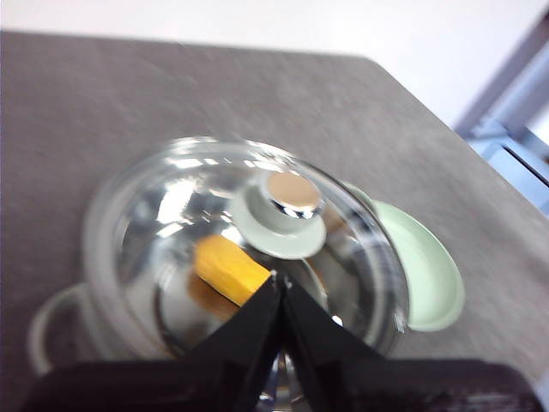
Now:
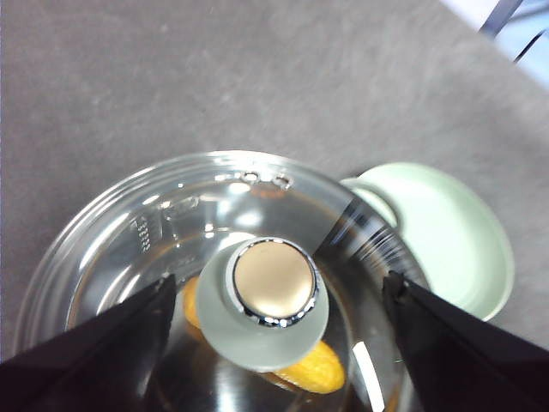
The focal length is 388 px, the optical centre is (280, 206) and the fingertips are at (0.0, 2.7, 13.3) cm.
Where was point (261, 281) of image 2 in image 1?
[283, 192]
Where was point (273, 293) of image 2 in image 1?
[291, 198]
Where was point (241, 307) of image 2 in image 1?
[271, 201]
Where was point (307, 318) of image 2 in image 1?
[306, 233]
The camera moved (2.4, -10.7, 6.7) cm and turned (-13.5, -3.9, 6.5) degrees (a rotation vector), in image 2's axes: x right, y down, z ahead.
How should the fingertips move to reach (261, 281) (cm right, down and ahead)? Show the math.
In image 1: (283, 192)
Lens distortion: small
With the camera's turn undone = (283, 192) rotated by (13.5, 3.9, -6.5) degrees = (303, 96)
Disparity in y = 96 - 281 = -185 px
Pixels from centre = 96 - 206 = -110 px
Depth = (focal length * move down - pixels from centre * move ahead) / disparity = (388 * (-10.7) - (-110) * 6.7) / (-185) = (-4151.6 - (-737)) / (-185) = -3414.6 / (-185) = 18.5 cm
Right of the camera = (x - centre x) * depth / focal length = (261 - 280) * 18.5 / 388 = -0.9 cm
Down from the camera = (y - centre y) * depth / focal length = (281 - 206) * 18.5 / 388 = 3.6 cm
Offset = (right, down, depth) - fingertips = (-0.9, 3.6, 18.5) - (0.0, 2.7, 13.3) = (-0.9, 0.9, 5.2) cm
Between the fingers? no
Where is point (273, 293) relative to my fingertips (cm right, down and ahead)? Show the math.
In image 1: (291, 198)
Lens distortion: small
With the camera's turn undone = (291, 198) rotated by (13.5, 3.9, -6.5) degrees = (312, 101)
Disparity in y = 101 - 293 = -192 px
Pixels from centre = 101 - 206 = -105 px
Depth = (focal length * move down - pixels from centre * move ahead) / disparity = (388 * (-10.7) - (-105) * 6.7) / (-192) = (-4151.6 - (-703.5)) / (-192) = -3448.1 / (-192) = 18.0 cm
Right of the camera = (x - centre x) * depth / focal length = (273 - 280) * 18.0 / 388 = -0.3 cm
Down from the camera = (y - centre y) * depth / focal length = (293 - 206) * 18.0 / 388 = 4.0 cm
Offset = (right, down, depth) - fingertips = (-0.3, 4.0, 18.0) - (0.0, 2.7, 13.3) = (-0.3, 1.3, 4.7) cm
Between the fingers? no
